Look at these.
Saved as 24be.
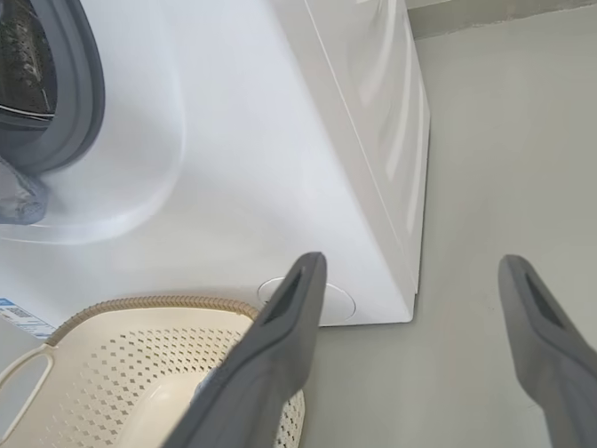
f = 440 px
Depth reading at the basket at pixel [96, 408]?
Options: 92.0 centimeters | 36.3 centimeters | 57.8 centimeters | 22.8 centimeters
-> 57.8 centimeters
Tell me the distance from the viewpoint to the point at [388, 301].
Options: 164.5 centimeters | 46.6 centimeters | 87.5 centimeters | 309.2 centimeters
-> 46.6 centimeters
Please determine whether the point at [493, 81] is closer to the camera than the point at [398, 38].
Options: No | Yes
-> No
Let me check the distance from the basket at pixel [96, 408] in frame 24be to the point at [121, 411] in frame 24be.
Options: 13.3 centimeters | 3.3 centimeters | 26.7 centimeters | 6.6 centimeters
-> 3.3 centimeters
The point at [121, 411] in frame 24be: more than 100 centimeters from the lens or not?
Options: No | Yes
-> No
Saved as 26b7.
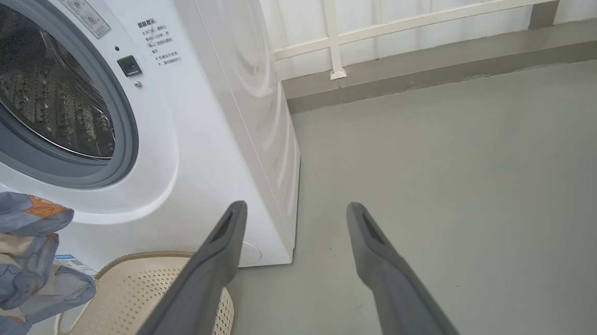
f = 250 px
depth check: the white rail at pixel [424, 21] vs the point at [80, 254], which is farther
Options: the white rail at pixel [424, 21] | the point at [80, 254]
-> the white rail at pixel [424, 21]
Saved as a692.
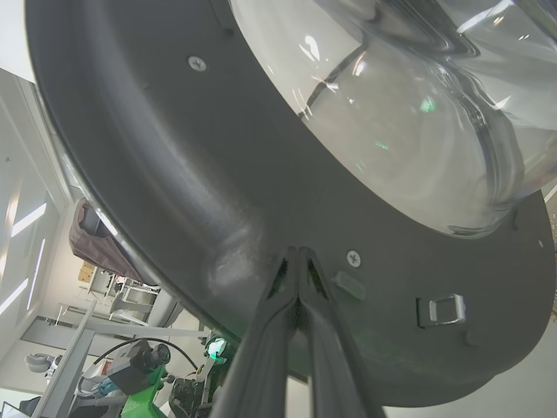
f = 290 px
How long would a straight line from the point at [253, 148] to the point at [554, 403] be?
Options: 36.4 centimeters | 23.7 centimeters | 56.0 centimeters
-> 56.0 centimeters
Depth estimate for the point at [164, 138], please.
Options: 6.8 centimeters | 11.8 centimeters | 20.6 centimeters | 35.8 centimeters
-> 11.8 centimeters
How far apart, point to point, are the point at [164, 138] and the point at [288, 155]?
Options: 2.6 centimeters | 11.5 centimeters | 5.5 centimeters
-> 5.5 centimeters
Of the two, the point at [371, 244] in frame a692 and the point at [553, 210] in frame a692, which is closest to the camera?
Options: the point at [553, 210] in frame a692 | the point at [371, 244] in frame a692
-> the point at [371, 244] in frame a692
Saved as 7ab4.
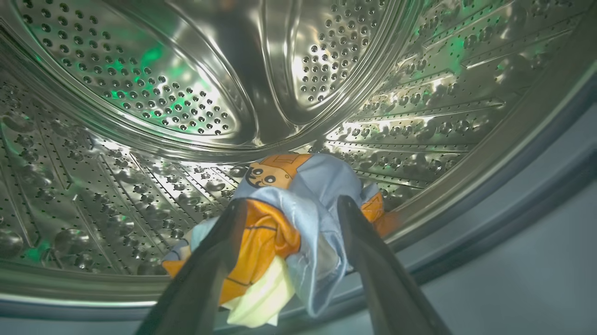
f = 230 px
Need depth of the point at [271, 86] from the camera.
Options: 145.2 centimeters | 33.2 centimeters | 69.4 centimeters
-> 33.2 centimeters
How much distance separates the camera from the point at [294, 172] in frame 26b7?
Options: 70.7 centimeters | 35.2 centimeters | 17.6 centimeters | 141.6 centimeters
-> 70.7 centimeters
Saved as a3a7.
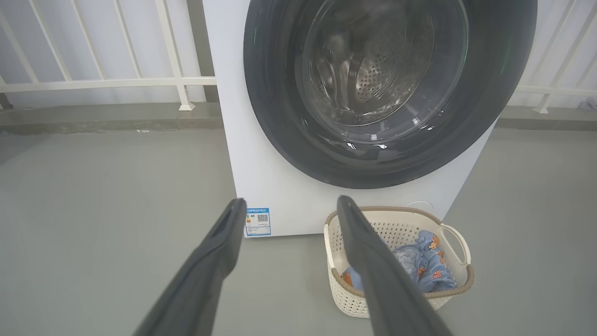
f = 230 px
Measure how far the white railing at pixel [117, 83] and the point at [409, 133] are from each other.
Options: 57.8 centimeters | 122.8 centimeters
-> 122.8 centimeters
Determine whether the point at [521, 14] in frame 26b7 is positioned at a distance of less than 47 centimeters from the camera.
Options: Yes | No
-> No
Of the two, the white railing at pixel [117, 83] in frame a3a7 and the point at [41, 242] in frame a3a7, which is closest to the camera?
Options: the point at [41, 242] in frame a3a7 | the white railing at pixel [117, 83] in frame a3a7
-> the point at [41, 242] in frame a3a7
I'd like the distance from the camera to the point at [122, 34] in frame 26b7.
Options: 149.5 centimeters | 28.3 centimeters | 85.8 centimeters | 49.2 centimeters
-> 28.3 centimeters
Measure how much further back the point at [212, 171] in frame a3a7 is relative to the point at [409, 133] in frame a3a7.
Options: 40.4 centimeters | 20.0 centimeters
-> 40.4 centimeters
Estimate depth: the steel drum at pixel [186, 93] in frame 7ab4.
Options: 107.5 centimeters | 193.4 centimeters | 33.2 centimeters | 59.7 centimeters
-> 33.2 centimeters
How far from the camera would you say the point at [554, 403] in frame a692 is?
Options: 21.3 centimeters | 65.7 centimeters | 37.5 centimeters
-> 37.5 centimeters
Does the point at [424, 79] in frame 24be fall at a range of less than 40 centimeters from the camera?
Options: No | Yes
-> No
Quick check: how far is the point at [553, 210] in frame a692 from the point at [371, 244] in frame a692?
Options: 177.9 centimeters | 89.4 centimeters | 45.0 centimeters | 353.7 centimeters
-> 45.0 centimeters
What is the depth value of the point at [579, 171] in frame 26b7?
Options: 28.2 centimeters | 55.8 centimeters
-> 55.8 centimeters
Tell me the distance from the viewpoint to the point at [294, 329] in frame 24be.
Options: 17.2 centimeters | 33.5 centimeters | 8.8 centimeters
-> 8.8 centimeters
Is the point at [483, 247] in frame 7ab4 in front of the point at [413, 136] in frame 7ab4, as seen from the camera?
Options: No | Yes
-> Yes
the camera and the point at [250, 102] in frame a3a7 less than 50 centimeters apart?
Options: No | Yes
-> Yes
